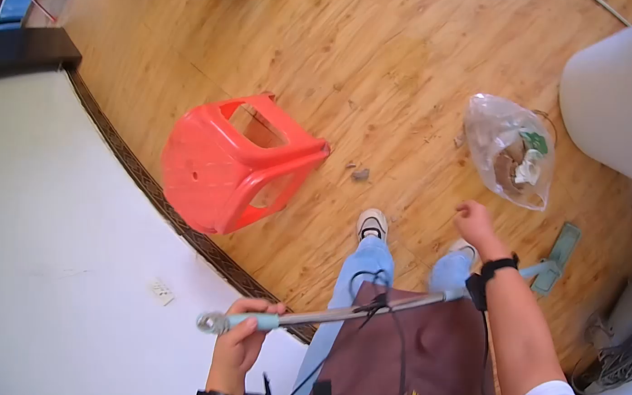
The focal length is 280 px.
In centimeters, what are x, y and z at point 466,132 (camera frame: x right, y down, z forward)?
(46.7, -20.9, 76.7)

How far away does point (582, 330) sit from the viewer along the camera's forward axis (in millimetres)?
707

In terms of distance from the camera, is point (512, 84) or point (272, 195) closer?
point (512, 84)

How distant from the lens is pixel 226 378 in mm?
320

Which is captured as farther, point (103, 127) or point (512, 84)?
point (103, 127)

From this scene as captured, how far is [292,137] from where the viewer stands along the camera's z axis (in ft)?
2.461

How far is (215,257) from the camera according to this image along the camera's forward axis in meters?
1.132

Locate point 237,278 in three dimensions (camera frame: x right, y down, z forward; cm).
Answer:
(-34.5, 34.5, 113.7)

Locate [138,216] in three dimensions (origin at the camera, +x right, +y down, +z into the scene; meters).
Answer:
(-0.755, 0.075, 1.000)

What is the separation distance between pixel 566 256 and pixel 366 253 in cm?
79.6

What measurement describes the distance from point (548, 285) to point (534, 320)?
0.815 metres

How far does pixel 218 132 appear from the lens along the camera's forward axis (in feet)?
1.925

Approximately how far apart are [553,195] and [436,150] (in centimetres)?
48.2

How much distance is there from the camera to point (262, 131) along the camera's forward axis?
3.222 feet

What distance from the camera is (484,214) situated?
444 millimetres

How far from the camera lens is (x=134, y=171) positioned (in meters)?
1.168

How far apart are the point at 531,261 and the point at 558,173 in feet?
1.180

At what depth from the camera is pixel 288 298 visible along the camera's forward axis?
3.806 feet

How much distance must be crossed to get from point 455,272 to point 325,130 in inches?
24.16

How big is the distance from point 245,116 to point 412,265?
0.823 m
